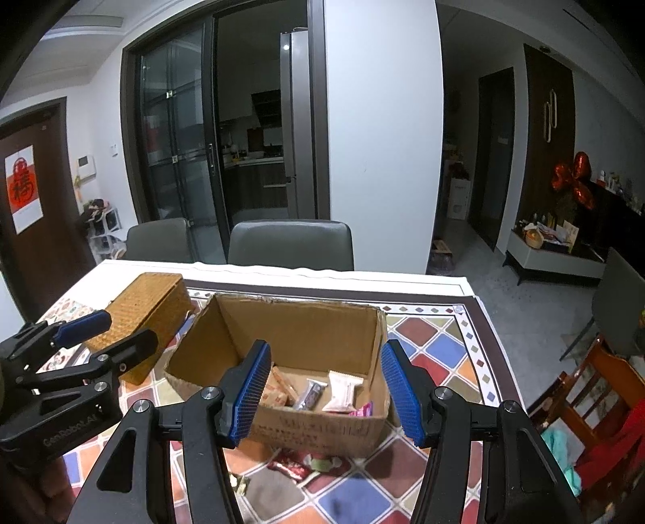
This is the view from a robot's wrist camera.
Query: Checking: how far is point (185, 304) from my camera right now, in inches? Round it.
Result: 20 in
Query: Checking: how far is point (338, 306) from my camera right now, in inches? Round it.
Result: 12 in
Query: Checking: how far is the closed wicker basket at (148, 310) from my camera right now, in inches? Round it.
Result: 15 in
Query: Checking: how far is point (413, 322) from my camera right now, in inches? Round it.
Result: 19 in
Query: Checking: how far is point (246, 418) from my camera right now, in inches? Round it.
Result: 3 in
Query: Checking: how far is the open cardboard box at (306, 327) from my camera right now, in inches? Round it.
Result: 13 in
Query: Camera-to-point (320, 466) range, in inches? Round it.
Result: 10 in
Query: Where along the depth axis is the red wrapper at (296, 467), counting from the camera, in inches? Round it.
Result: 9 in
